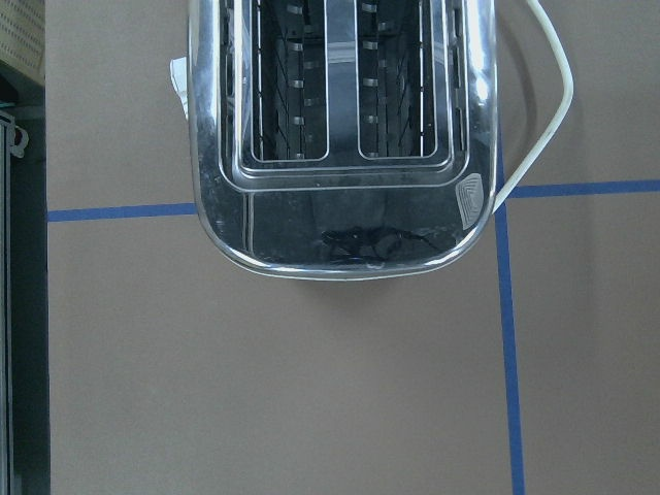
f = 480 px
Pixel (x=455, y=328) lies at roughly 41 cm from the camera.
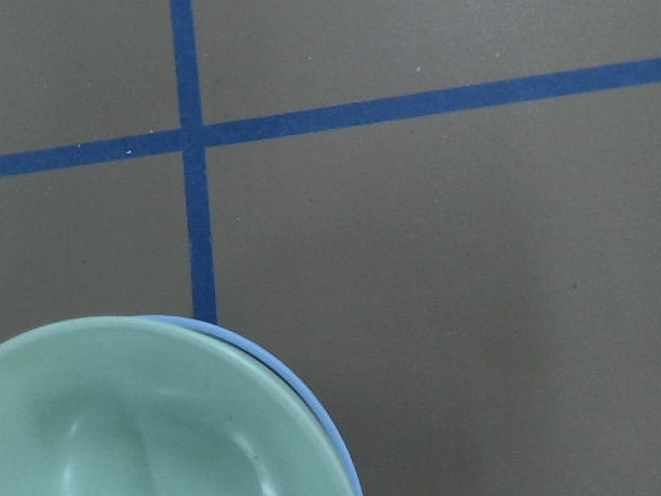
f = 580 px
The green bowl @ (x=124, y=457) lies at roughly 19 cm from the camera.
